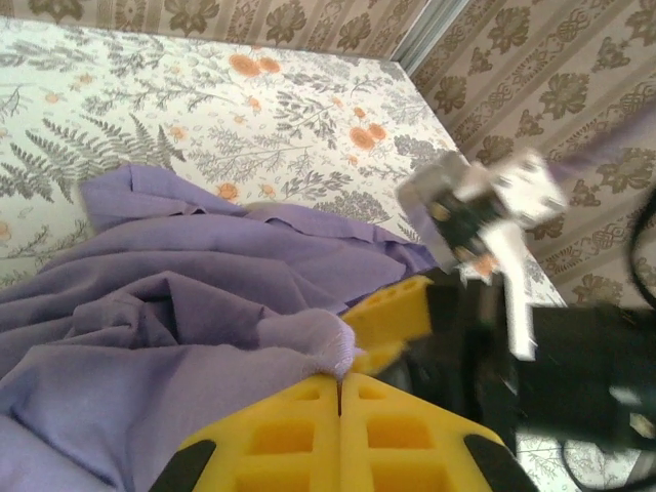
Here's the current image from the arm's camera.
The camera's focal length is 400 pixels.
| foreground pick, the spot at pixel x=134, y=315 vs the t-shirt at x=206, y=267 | spot at pixel x=134, y=315 |
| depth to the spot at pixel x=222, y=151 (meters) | 0.422 |
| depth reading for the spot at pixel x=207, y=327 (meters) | 0.270 |
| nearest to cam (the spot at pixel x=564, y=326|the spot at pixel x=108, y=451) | spot at pixel x=564, y=326 |
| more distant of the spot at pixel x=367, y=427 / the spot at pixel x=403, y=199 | spot at pixel x=403, y=199 |
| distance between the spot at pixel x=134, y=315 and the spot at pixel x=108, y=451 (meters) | 0.076 |
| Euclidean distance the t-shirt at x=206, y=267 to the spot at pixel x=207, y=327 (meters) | 0.052 |
